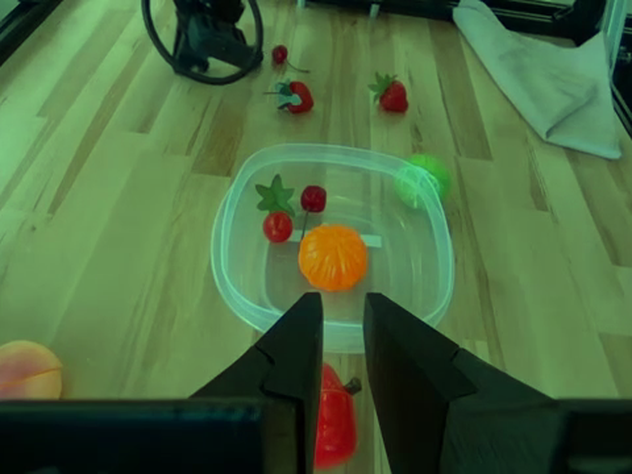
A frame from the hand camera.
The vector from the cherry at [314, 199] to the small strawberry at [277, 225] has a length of 4 cm.
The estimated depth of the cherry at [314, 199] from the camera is 36 cm.
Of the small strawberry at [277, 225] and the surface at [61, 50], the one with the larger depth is the surface at [61, 50].
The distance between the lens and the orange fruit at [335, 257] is 31 cm.
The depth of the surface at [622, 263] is 38 cm.
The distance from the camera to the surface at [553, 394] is 30 cm.
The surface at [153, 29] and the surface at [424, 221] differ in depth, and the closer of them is the surface at [424, 221].
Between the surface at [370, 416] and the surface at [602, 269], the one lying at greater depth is the surface at [602, 269].
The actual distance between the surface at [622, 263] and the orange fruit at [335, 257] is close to 27 cm.
